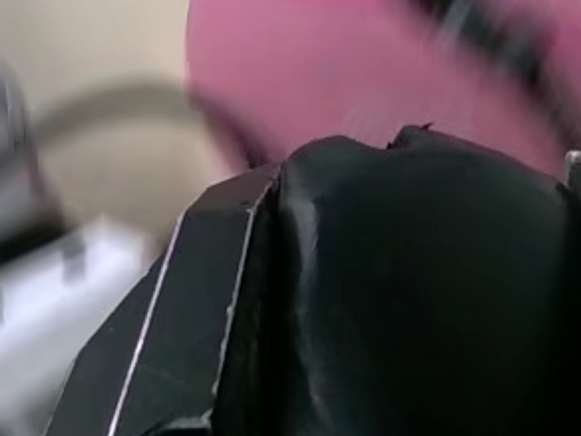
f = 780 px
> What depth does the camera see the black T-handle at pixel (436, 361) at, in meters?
Approx. 0.070 metres.
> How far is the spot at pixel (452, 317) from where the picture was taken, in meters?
Approx. 0.072 metres.
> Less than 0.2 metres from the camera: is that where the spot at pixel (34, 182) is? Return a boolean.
False
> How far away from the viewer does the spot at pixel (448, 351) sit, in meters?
Approx. 0.071 metres.
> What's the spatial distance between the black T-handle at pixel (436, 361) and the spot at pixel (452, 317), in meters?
Approx. 0.005 metres.
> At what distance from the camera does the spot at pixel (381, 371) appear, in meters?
Approx. 0.069 metres.
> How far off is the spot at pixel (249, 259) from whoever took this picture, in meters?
Approx. 0.072 metres.
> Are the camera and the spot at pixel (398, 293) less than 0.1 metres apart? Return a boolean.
True
